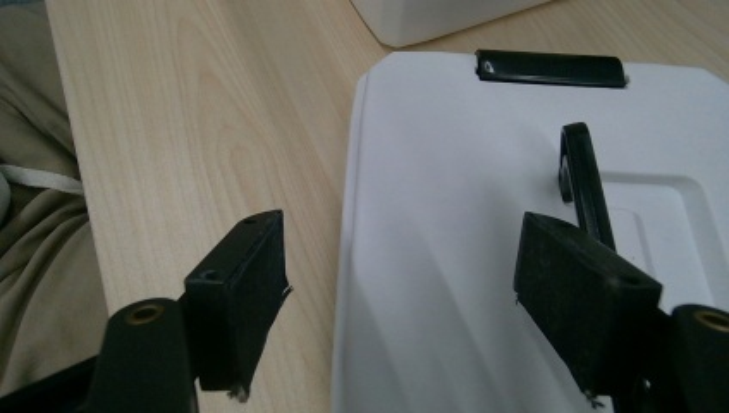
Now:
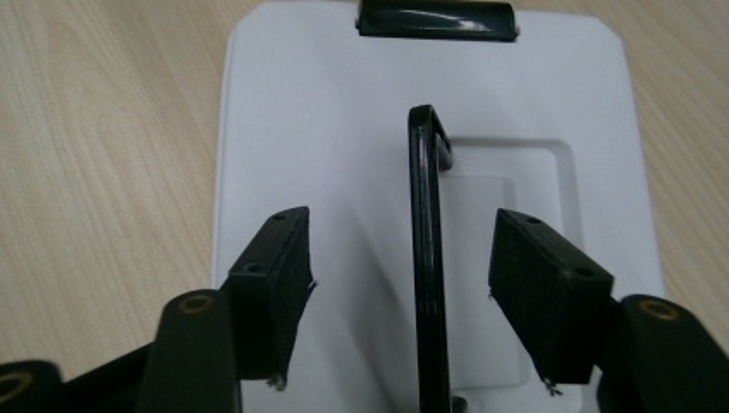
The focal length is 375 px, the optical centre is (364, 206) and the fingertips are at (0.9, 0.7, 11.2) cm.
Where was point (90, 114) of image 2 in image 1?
[225, 146]
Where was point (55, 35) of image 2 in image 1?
[204, 82]
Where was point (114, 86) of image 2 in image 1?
[248, 123]
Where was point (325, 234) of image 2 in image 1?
[445, 262]
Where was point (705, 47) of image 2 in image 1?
out of view
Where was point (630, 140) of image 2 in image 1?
out of view
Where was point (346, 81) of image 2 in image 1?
[469, 119]
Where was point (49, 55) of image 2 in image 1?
[197, 98]
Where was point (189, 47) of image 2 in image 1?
[315, 93]
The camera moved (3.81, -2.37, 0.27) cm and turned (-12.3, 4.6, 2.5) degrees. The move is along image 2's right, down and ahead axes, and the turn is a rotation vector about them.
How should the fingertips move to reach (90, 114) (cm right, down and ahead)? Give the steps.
Match in image 1: (225, 146)
Lens distortion: small
With the camera's turn undone = (225, 146) rotated by (12.3, -4.6, -2.5) degrees = (175, 63)
Disparity in x = 175 − 90 = 85 px
Pixels from centre = 175 − 364 = -189 px
Depth = (focal length × move right − pixels from centre × move ahead) / disparity = (375 × 3.81 − (-189) × 0.27) / 85 = (1428.75 − (-51.03)) / 85 = 1479.78 / 85 = 17.4 cm
Right of the camera = (x − centre x) × depth / focal length = (90 − 364) × 17.4 / 375 = -12.7 cm
Down from the camera = (y − centre y) × depth / focal length = (114 − 206) × 17.4 / 375 = -4.3 cm
Offset = (right, down, depth) − fingertips = (-12.7, -4.3, 17.4) − (0.9, 0.7, 11.2) = (-13.6, -5.0, 6.2) cm
If I closed now, would that point be between the fingertips? no
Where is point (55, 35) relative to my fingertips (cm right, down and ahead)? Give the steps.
Match in image 1: (204, 82)
Lens distortion: small
With the camera's turn undone = (204, 82) rotated by (12.3, -4.6, -2.5) degrees = (140, -14)
Disparity in x = 140 − 55 = 85 px
Pixels from centre = 140 − 364 = -224 px
Depth = (focal length × move right − pixels from centre × move ahead) / disparity = (375 × 3.81 − (-224) × 0.27) / 85 = (1428.75 − (-60.48)) / 85 = 1489.23 / 85 = 17.5 cm
Right of the camera = (x − centre x) × depth / focal length = (55 − 364) × 17.5 / 375 = -14.4 cm
Down from the camera = (y − centre y) × depth / focal length = (35 − 206) × 17.5 / 375 = -8.0 cm
Offset = (right, down, depth) − fingertips = (-14.4, -8.0, 17.5) − (0.9, 0.7, 11.2) = (-15.3, -8.7, 6.3) cm
If I closed now, would that point be between the fingertips? no
